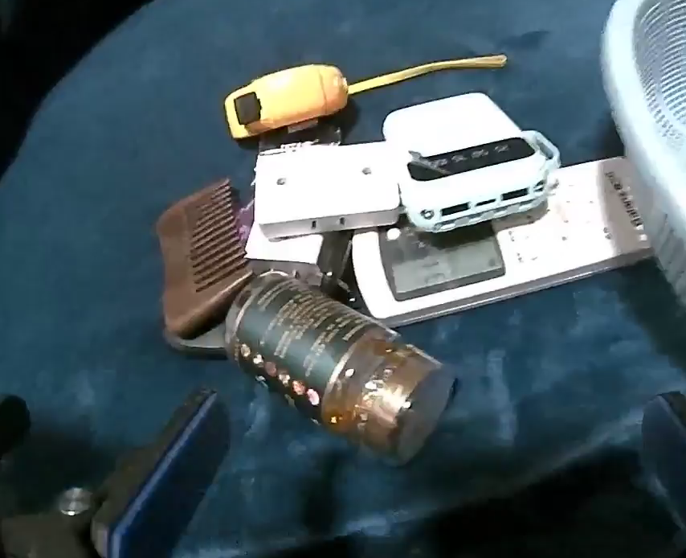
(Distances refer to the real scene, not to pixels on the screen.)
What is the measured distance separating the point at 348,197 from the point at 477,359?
0.282 feet

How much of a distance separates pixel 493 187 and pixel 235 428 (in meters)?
0.147

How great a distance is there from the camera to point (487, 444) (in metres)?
0.178

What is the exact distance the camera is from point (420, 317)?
0.204 m

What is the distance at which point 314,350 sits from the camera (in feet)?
0.551

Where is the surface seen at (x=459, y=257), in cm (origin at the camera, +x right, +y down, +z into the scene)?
(4.9, -0.9, 20.5)

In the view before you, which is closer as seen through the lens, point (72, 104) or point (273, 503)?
point (273, 503)

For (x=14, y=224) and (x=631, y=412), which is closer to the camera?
(x=631, y=412)

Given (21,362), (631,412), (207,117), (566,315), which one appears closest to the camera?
(631,412)

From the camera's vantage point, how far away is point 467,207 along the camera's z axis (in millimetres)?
187

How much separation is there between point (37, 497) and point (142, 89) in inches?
11.71

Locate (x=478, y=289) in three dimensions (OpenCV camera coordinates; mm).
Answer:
(55, 4, 199)

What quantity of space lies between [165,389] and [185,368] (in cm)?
1.4

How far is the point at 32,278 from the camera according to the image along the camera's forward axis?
0.288 metres

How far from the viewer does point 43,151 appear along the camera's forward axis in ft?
1.164

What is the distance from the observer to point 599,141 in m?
0.230

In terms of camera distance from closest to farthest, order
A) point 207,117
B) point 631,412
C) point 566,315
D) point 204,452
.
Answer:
point 204,452 → point 631,412 → point 566,315 → point 207,117

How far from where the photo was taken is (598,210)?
0.201 meters

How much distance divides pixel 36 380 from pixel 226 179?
16.4 cm

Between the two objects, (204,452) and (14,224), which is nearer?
(204,452)

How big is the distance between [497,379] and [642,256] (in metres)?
0.087

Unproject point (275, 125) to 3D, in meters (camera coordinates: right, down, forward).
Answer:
(-0.038, -0.080, 0.253)

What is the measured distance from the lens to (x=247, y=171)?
279 mm
